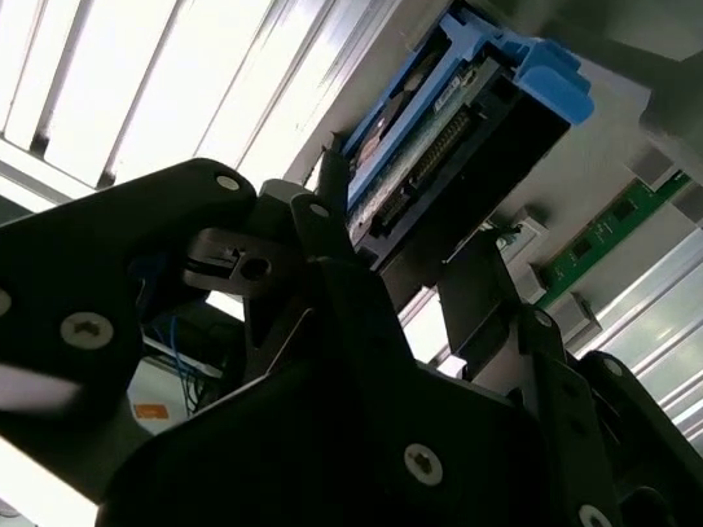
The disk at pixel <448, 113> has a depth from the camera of 0.124 m.
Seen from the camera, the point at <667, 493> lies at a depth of 0.091 m.
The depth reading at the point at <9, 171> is 0.298 m.
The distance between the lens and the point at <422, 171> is 0.123 m.
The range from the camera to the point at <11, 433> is 0.062 m.
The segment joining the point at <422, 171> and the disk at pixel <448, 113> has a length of 0.016 m.
